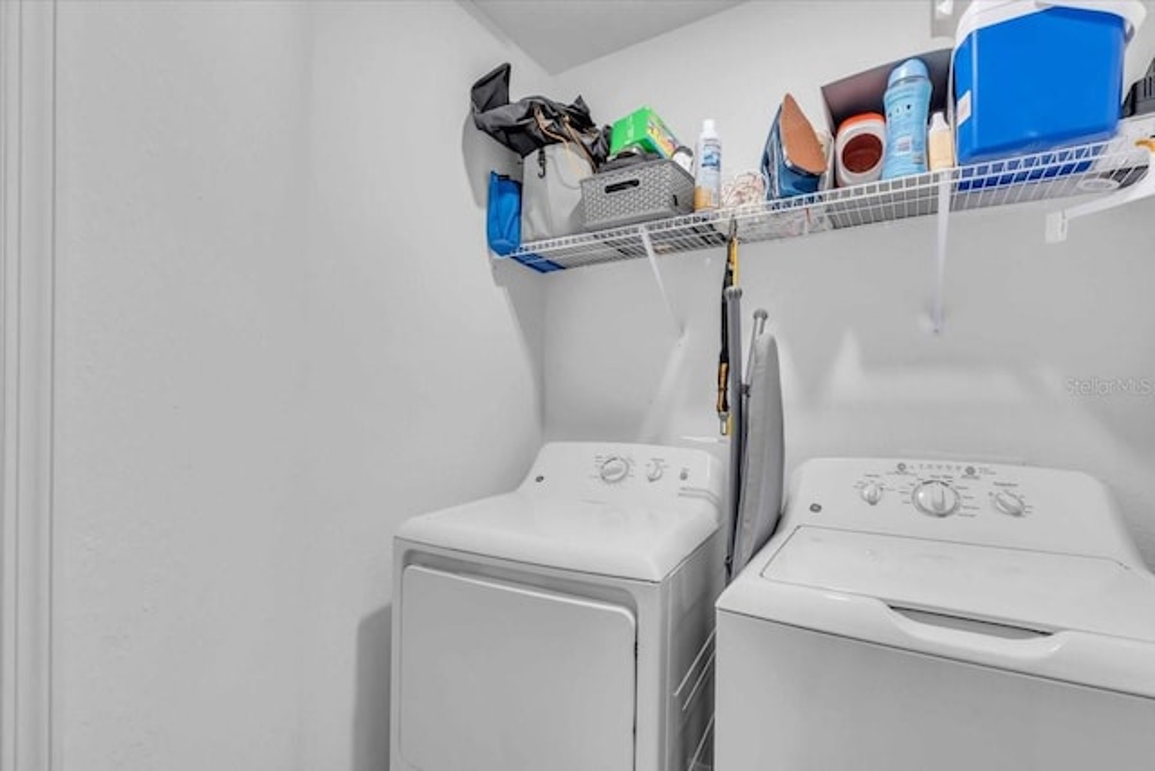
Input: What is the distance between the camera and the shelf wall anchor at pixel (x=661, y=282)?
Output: 65.8 in
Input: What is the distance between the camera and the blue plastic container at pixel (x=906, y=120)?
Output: 49.1 in
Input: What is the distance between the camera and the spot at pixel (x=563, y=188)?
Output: 64.6 in
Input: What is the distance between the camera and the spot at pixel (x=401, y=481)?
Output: 56.9 in
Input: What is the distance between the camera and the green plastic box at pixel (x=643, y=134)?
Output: 60.8 in
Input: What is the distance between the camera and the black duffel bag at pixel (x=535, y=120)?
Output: 62.9 in
